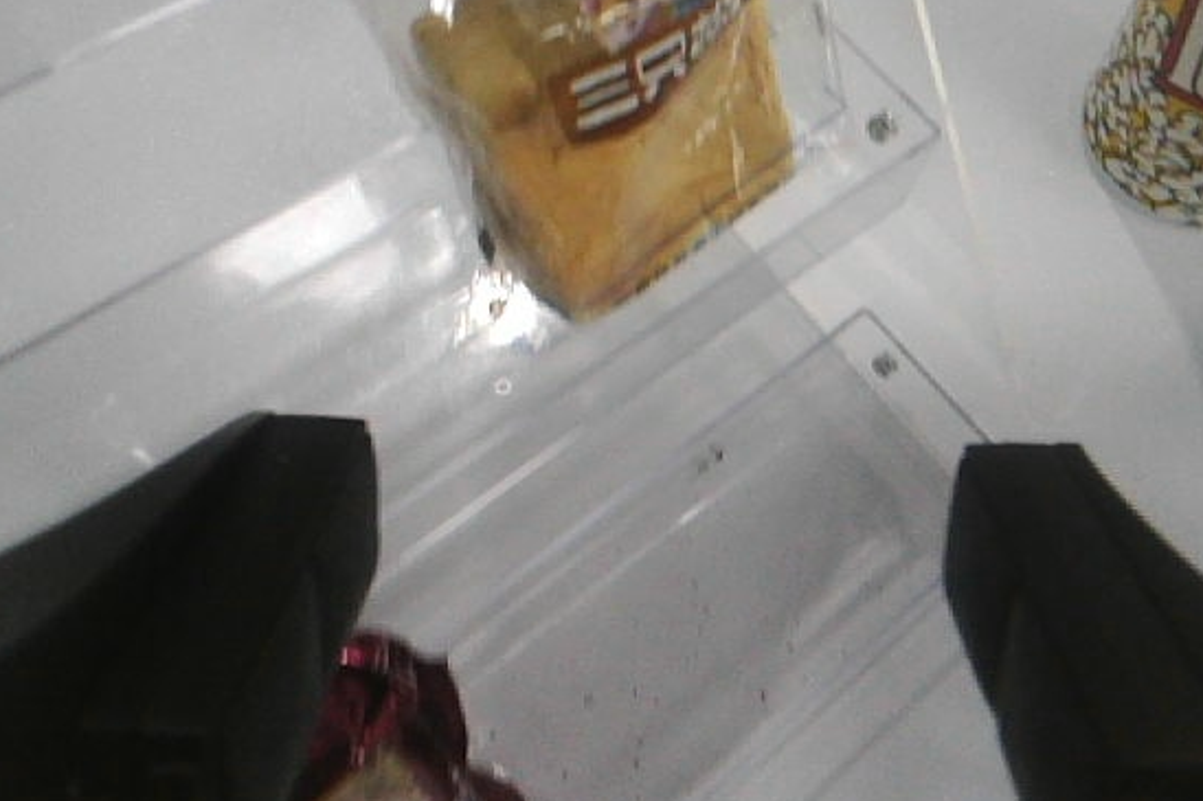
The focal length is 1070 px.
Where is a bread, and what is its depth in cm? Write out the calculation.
Pixel: (596, 200)
Edge pixels: (472, 176), (767, 38)
Size in pixels = sqrt((767 - 472)^2 + (176 - 38)^2) = 326 px
Actual size ≈ 7.5 cm
Distance from the camera = focal length * actual size / size in pixels = 1070 * 7.5 / 326 = 24.6 cm
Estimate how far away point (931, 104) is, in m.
0.45
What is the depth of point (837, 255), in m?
0.41
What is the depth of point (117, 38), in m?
0.43
